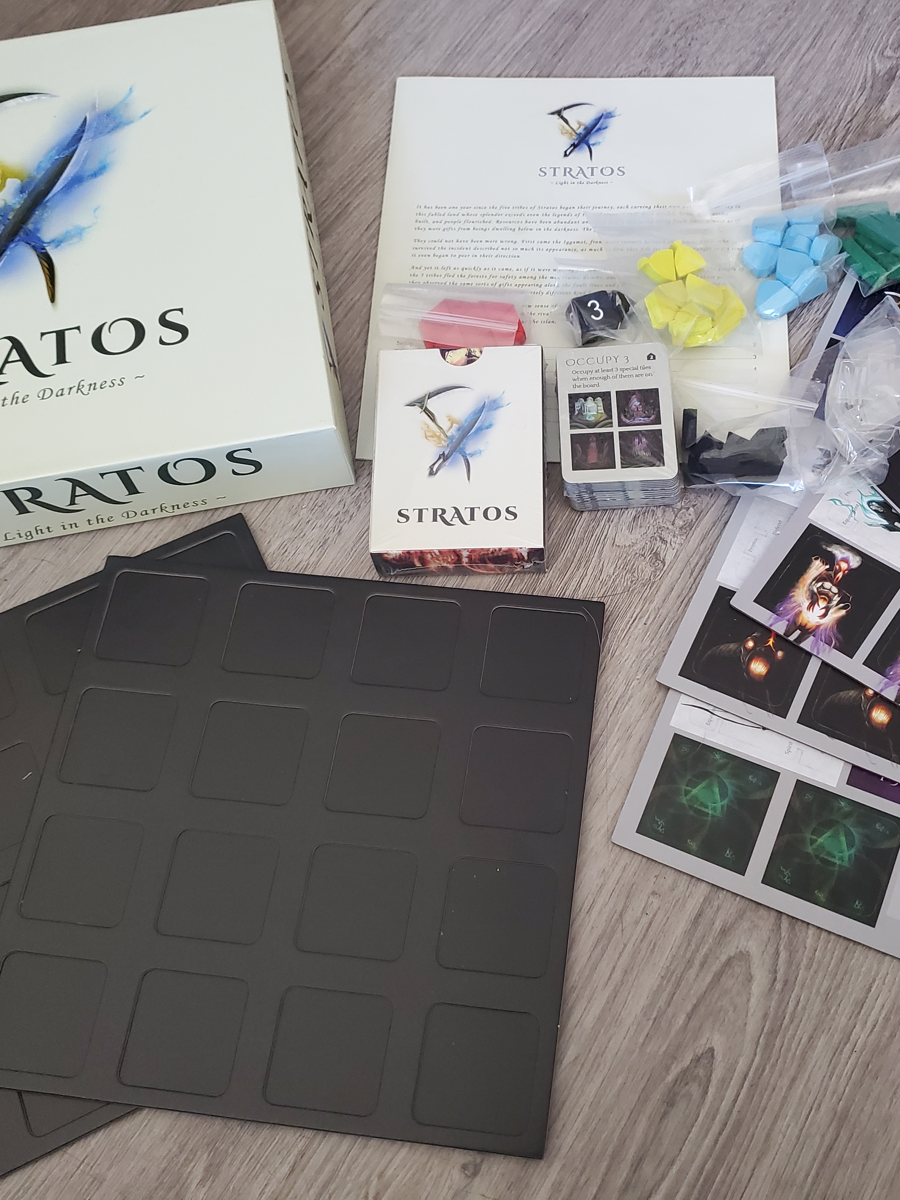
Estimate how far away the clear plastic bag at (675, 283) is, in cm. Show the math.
Edges: (615, 277), (754, 278)
Actual span ≈ 6.0 cm
Span in pixels = √((754 − 615)² + (278 − 277)²) = 139 px
Focal length ≈ 1200 px
Distance = focal length × actual span ÷ span in pixels = 1200 × 6.0 ÷ 139 = 51.8 cm
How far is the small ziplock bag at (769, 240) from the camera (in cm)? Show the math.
Edges: (748, 165), (808, 301)
Actual span ≈ 6.6 cm
Span in pixels = √((808 − 748)² + (301 − 165)²) = 149 px
Distance = focal length × actual span ÷ span in pixels = 1200 × 6.6 ÷ 149 = 53.2 cm
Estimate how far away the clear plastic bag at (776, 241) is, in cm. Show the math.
Edges: (751, 165), (811, 300)
Actual span ≈ 6.6 cm
Span in pixels = √((811 − 751)² + (300 − 165)²) = 148 px
Distance = focal length × actual span ÷ span in pixels = 1200 × 6.6 ÷ 148 = 53.5 cm
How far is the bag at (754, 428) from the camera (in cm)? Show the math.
Edges: (683, 442), (834, 442)
Actual span ≈ 6.1 cm
Span in pixels = 834 − 683 = 151 px
Distance = focal length × actual span ÷ span in pixels = 1200 × 6.1 ÷ 151 = 48.5 cm
